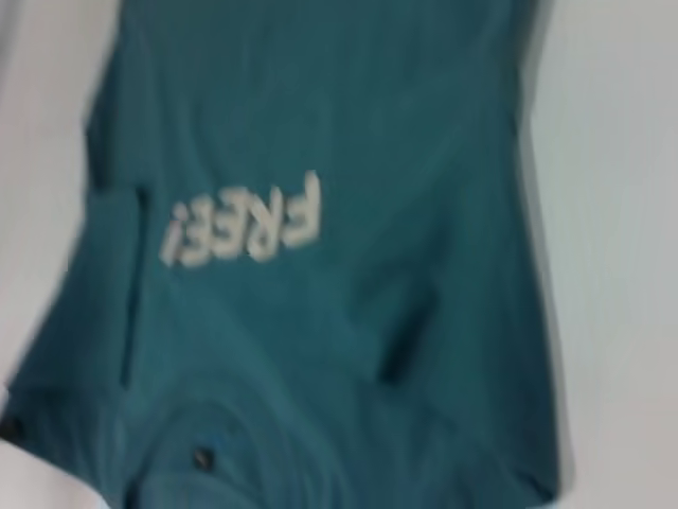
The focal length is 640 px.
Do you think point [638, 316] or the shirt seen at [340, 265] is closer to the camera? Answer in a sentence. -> Of the shirt seen at [340, 265] and point [638, 316], the one nearer the lens is point [638, 316].
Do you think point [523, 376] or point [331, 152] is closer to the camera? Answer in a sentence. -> Of point [331, 152] and point [523, 376], the one nearer the lens is point [523, 376].
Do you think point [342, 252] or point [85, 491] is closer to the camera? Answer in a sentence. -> Of point [85, 491] and point [342, 252], the one nearer the lens is point [342, 252].
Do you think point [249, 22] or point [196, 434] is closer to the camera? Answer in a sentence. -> Of point [196, 434] and point [249, 22], the one nearer the lens is point [196, 434].
